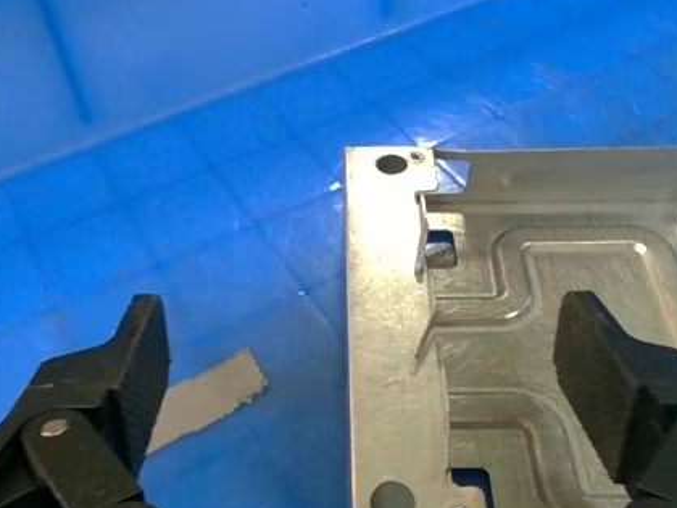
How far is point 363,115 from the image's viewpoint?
1.073ft

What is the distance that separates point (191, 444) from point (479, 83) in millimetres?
220

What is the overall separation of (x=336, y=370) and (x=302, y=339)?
0.017 meters

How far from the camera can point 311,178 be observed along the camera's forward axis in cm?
29.9

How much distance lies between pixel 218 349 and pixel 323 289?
4.5 centimetres

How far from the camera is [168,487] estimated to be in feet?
0.682

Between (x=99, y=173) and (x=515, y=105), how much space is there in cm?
19.1

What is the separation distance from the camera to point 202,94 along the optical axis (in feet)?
1.086

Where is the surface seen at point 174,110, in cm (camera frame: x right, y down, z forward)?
(-7.7, -6.7, 32.8)

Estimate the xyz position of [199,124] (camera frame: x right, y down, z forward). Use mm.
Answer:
(-65, -60, 324)

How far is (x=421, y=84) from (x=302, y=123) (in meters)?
0.063

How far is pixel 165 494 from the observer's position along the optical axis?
20.7 centimetres

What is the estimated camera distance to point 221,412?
22.4 cm

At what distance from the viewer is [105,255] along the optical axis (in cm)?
27.2

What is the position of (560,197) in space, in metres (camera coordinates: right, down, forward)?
(0.079, -0.020, 0.253)

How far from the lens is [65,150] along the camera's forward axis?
0.311 meters

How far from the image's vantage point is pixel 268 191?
0.295 m
